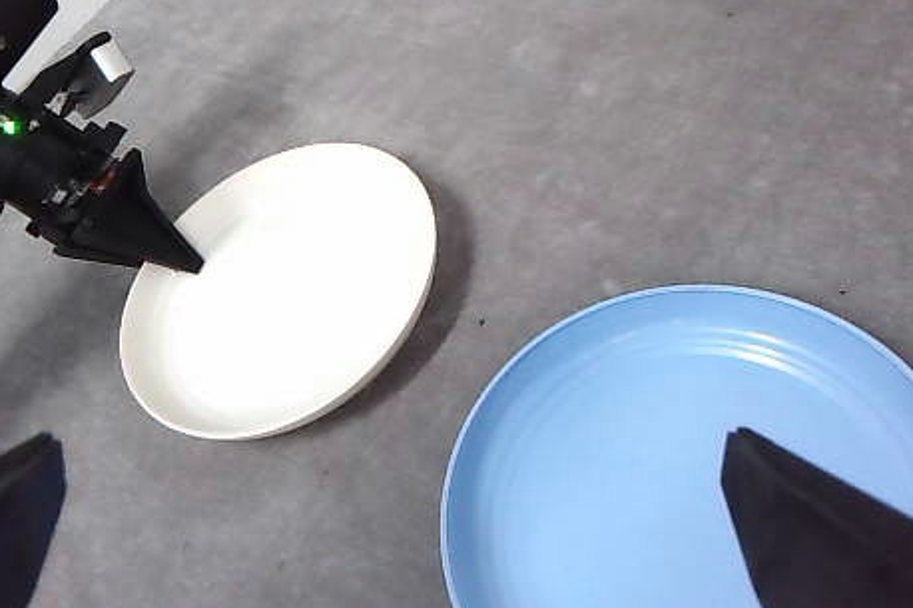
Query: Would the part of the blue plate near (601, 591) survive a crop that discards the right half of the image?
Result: No.
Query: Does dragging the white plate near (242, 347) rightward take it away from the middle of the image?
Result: No.
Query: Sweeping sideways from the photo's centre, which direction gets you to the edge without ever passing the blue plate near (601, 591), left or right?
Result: Left.
